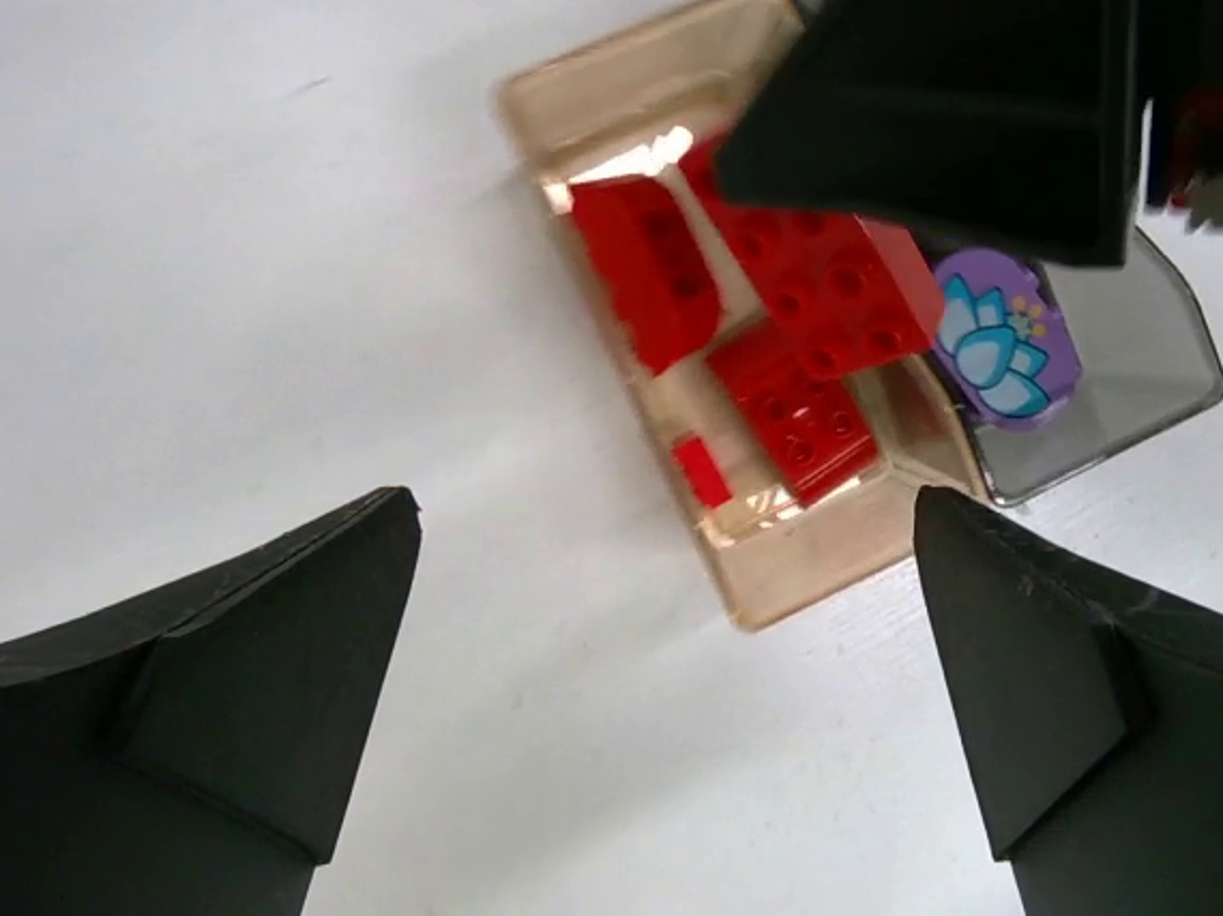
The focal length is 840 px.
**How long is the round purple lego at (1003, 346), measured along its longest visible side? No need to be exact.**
6cm

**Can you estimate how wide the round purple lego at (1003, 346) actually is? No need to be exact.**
4cm

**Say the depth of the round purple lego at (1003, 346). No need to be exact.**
26cm

